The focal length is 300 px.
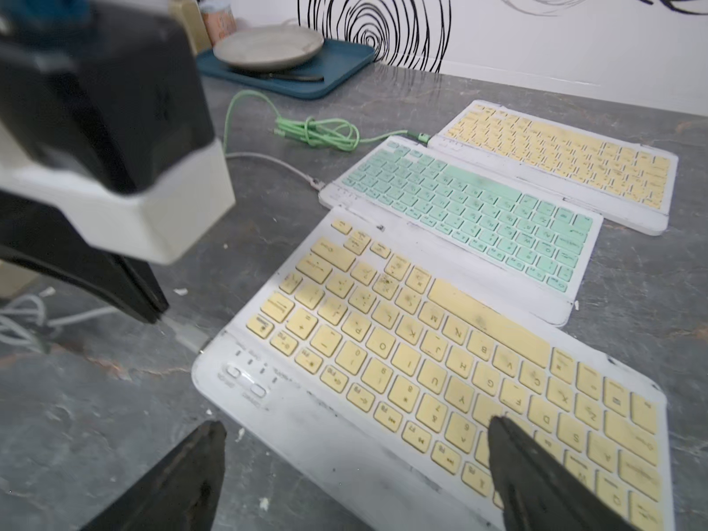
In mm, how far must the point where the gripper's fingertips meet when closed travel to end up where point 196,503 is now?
48

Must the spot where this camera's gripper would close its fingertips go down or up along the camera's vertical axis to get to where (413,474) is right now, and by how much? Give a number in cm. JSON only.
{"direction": "down", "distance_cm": 5.8}

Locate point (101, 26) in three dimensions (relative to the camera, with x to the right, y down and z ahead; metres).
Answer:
(-0.046, -0.041, 0.055)

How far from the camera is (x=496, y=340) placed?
0.690ft

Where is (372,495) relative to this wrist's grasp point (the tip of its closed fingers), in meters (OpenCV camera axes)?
(0.008, 0.066, 0.065)

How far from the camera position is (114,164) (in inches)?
2.30

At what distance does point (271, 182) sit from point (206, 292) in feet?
0.477

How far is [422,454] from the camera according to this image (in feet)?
0.559

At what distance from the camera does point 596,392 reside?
0.189 metres

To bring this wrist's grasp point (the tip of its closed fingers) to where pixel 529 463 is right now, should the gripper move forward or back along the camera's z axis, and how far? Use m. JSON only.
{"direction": "back", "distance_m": 0.020}

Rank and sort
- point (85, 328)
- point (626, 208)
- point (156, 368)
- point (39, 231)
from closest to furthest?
point (39, 231), point (156, 368), point (85, 328), point (626, 208)

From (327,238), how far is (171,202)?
0.677 feet

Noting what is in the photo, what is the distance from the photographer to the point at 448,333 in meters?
0.215

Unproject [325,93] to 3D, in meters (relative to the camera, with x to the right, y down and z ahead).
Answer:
(-0.045, -0.254, 0.471)

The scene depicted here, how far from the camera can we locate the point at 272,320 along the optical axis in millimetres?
224

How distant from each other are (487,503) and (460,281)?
0.137 metres

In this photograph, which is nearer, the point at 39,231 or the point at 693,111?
the point at 39,231

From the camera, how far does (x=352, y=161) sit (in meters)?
0.362

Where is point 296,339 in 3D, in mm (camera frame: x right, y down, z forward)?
(-42, 50, 215)

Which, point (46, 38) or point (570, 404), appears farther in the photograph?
point (570, 404)

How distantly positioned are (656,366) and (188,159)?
28.9 centimetres

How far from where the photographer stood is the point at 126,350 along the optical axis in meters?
0.222

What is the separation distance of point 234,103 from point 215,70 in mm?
115

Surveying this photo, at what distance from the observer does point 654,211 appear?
0.918 feet

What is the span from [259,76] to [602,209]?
52.9cm

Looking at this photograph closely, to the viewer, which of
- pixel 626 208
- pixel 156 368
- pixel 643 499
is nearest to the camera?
pixel 643 499

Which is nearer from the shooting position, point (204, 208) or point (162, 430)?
point (204, 208)
